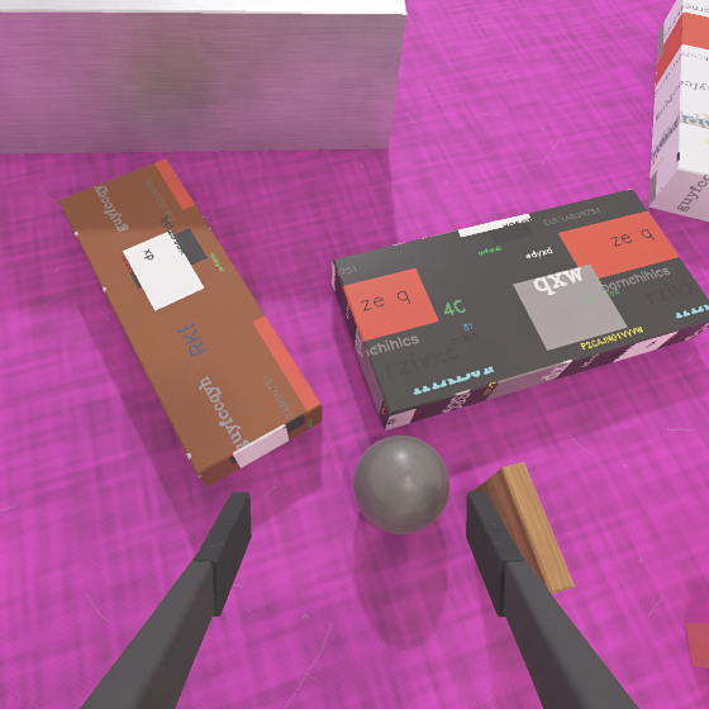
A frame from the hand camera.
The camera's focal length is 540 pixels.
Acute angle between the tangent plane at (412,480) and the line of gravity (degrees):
81
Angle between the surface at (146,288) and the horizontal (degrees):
0
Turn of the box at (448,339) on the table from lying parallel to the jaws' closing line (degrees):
18
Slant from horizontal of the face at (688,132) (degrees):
1
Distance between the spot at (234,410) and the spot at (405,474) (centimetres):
7.8
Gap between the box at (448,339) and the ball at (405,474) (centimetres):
0.9
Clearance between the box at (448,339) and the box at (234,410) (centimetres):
2.7
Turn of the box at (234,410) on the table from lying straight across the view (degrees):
58
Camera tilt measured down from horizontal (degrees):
64
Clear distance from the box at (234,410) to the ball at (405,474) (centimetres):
2.7
